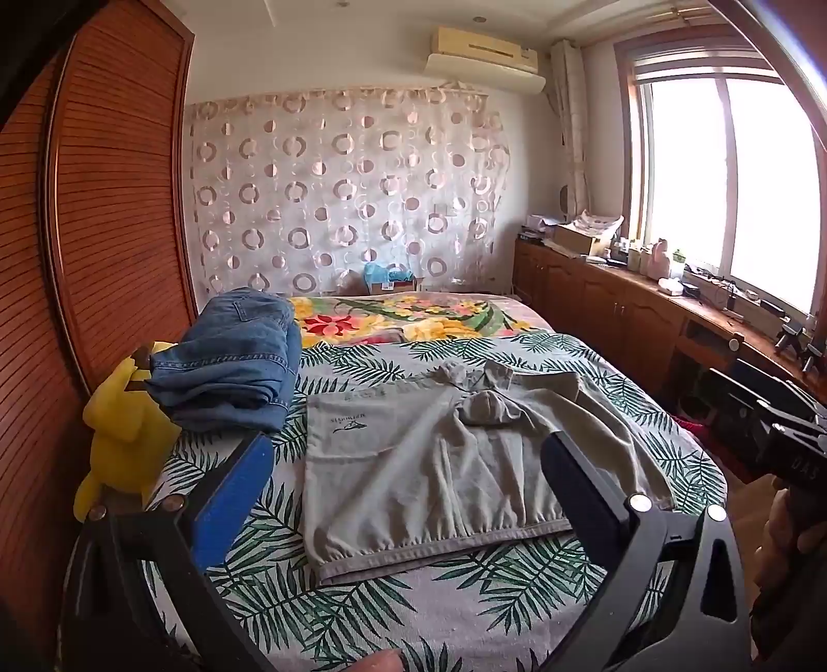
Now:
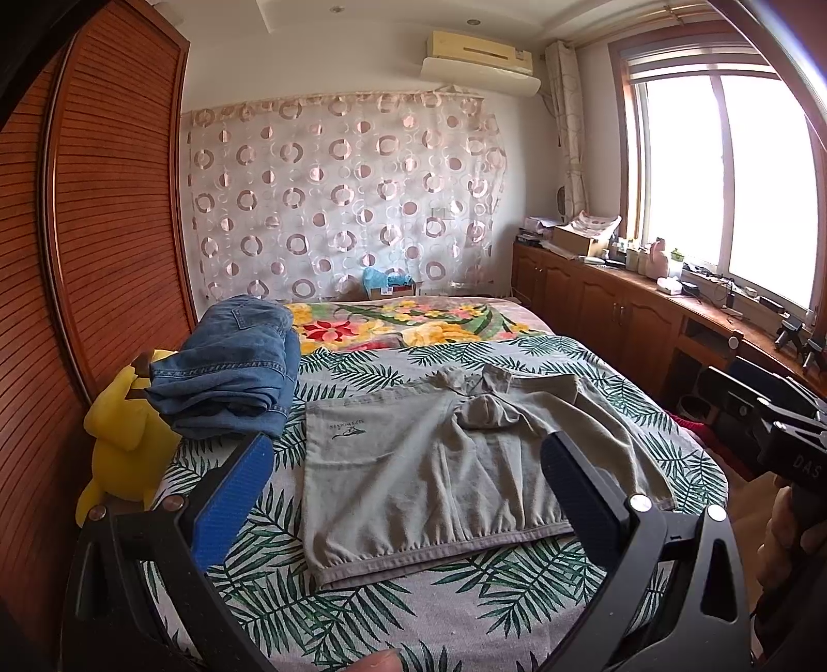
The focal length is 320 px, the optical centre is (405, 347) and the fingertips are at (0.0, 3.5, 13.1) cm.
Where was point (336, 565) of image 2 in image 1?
[336, 560]
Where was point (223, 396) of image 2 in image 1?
[223, 388]
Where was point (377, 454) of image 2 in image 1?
[378, 448]
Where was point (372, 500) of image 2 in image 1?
[373, 494]
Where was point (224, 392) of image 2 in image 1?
[225, 384]
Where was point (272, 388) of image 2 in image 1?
[273, 381]
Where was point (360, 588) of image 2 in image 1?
[360, 583]
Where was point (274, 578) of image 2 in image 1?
[274, 573]
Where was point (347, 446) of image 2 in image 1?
[348, 440]
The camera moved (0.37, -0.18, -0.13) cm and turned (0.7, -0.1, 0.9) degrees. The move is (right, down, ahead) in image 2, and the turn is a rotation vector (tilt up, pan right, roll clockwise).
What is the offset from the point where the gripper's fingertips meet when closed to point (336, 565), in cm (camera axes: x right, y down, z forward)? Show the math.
Match in image 1: (336, 560)
Lens distortion: too large to triangulate
Depth by eye ≈ 19.7 cm
Right of the camera ≈ -5.3 cm
Down from the camera ≈ 16.5 cm
Offset = (right, down, depth) - fingertips = (-5.3, 16.5, 19.7) - (0.0, 3.5, 13.1) = (-5.3, 13.0, 6.6) cm
Would closing now pinch that exact spot? no
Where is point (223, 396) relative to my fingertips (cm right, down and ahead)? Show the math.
Match in image 1: (223, 388)
Lens distortion: too large to triangulate
Depth by eye ≈ 30.3 cm
Right of the camera ≈ -19.8 cm
Down from the camera ≈ 5.3 cm
Offset = (right, down, depth) - fingertips = (-19.8, 5.3, 30.3) - (0.0, 3.5, 13.1) = (-19.8, 1.8, 17.2) cm
Would closing now pinch that exact spot? no
